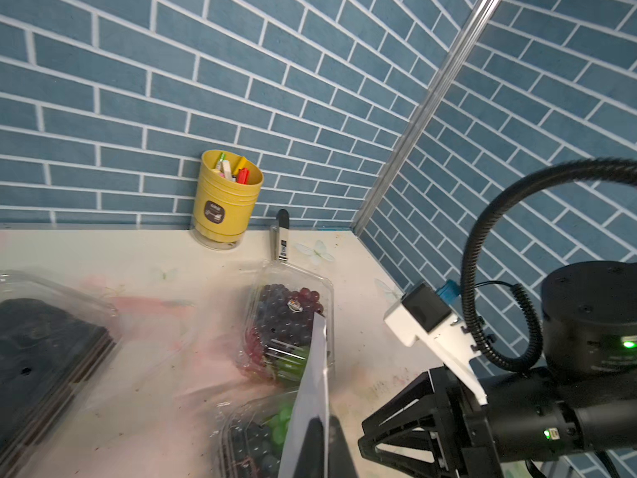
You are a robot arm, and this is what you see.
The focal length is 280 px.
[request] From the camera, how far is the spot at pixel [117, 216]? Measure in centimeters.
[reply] about 54.5 cm
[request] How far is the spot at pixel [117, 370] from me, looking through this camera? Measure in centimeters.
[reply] about 35.1 cm
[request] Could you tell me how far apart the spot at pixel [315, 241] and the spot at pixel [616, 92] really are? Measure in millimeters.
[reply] about 671 mm
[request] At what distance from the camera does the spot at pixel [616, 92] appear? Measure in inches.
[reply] about 21.2 in
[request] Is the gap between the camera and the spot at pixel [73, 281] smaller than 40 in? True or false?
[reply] true
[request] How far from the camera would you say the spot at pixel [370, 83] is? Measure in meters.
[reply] about 0.676 m
